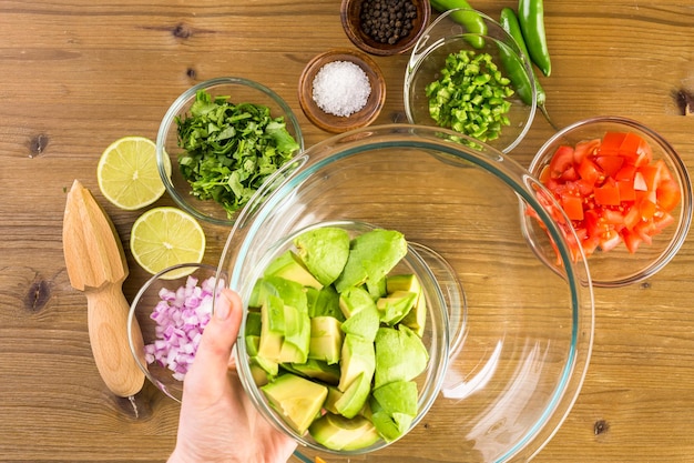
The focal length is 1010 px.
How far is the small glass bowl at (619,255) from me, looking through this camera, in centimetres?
71.3
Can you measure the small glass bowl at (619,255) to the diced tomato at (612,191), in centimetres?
6.1
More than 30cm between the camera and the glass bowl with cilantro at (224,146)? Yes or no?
yes
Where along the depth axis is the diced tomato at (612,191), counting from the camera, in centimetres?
67.3
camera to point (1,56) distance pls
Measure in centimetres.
72.8
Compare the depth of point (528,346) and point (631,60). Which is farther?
point (631,60)
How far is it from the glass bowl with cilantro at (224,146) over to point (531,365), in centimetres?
25.3
